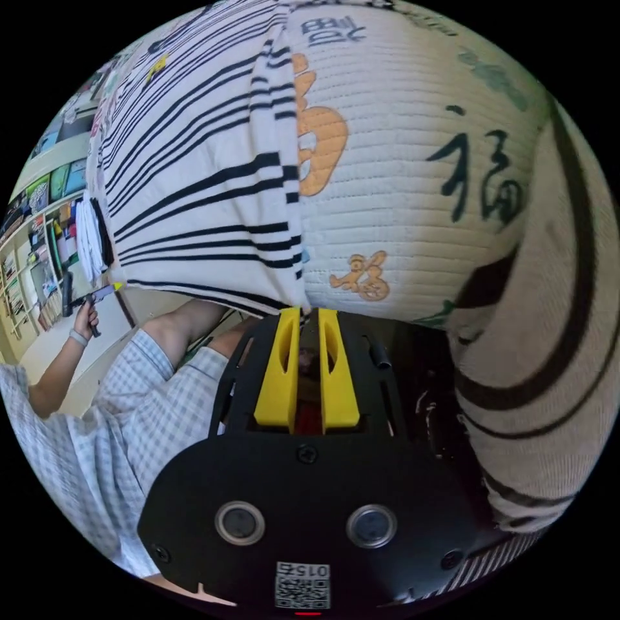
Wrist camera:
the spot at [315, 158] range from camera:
13.3 centimetres
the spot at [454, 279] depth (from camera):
15.4 centimetres
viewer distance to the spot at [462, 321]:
15.9 centimetres
